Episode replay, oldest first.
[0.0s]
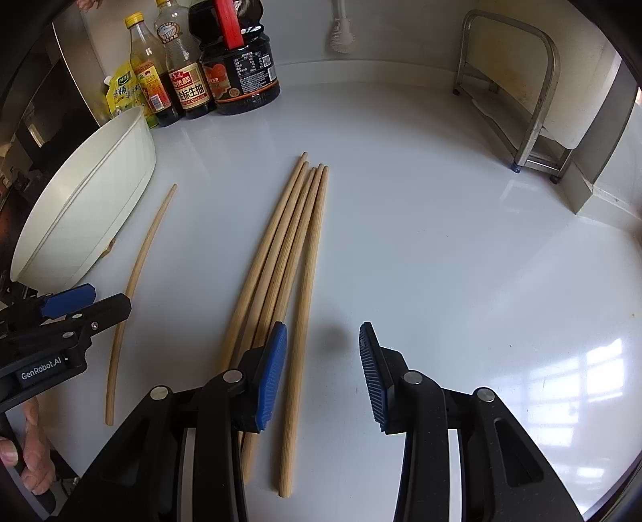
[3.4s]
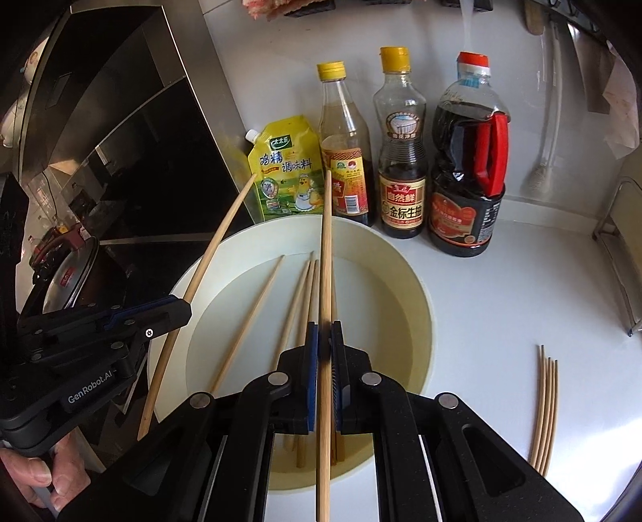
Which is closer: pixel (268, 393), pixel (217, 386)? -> Pixel (268, 393).
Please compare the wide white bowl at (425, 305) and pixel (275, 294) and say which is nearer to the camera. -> The wide white bowl at (425, 305).
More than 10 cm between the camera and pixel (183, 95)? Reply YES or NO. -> YES.
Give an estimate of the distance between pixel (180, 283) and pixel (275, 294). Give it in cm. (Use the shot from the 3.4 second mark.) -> 12.1 cm.
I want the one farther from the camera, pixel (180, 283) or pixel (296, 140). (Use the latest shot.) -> Pixel (296, 140).
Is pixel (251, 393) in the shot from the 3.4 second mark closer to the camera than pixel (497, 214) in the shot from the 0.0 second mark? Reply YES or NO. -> YES.
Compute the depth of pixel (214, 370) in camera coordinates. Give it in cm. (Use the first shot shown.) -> 13.1 cm.
